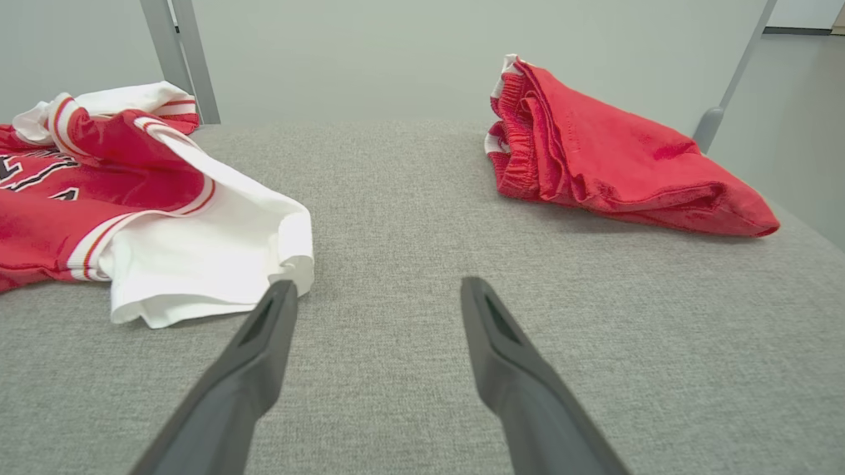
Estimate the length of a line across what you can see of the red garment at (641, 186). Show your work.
Physical size ≈ 16.6 cm
Opposite edges: (499, 120), (747, 236)
Apparent size = √((747 − 499)² + (236 − 120)²) = 274 px
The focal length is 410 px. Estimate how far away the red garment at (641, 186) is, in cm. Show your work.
Distance = focal length × physical size / apparent size = 410 × 16.6 / 274 = 24.8 cm
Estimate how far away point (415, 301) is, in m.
0.209
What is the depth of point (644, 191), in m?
0.237
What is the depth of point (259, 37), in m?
0.655
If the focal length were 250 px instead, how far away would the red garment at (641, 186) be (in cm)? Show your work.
Distance = focal length × physical size / apparent size = 250 × 16.6 / 274 = 15.1 cm
